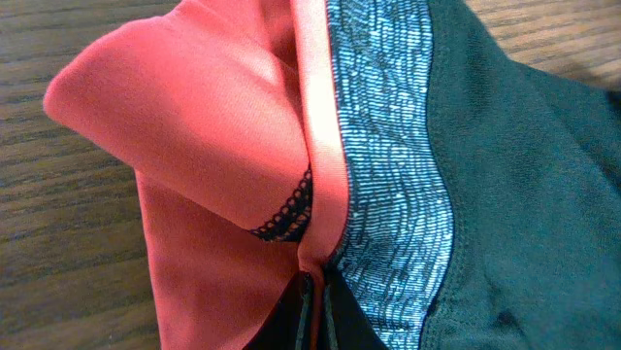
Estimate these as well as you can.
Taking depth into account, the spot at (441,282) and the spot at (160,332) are 9.0 cm apart.
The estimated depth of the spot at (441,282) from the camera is 10.6 cm.
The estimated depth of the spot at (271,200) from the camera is 8.6 cm.
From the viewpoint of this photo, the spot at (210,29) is 8.9 cm away.
